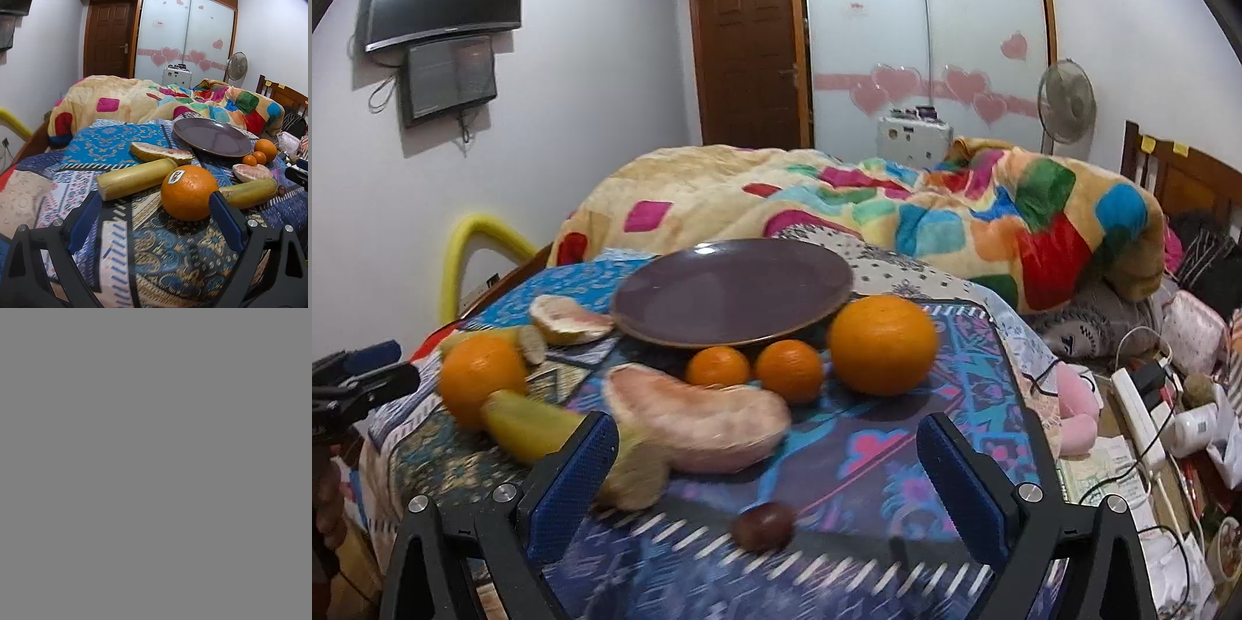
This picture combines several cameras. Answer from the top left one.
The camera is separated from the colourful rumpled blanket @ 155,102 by 0.61 m.
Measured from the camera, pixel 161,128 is 0.36 m away.
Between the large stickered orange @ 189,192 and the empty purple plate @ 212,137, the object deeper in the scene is the empty purple plate.
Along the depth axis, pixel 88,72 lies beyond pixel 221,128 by 1.81 m.
